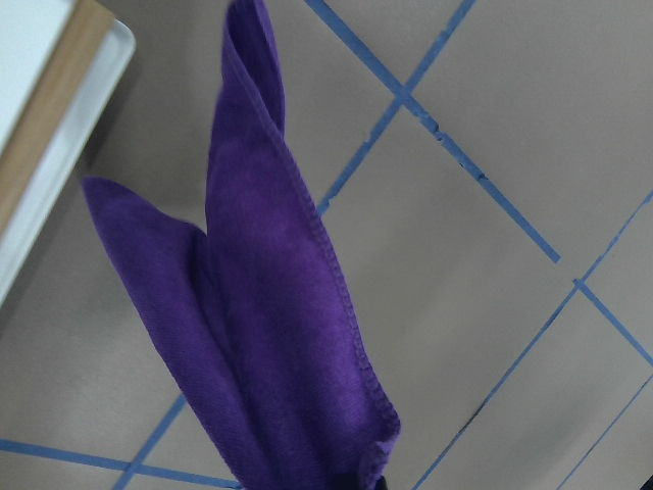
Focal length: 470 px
<question>Compare the depth of the spot at <283, 70> and the spot at <594, 61>; which is closer to the camera?</question>
<answer>the spot at <283, 70></answer>
<question>please estimate depth for the spot at <76, 94>
Give it in inches. No need to be exact.</question>
<answer>10 in</answer>
<question>What's the spatial distance between the spot at <283, 70> and the spot at <76, 94>? Give it in inches. No need to be exact.</question>
<answer>5 in</answer>
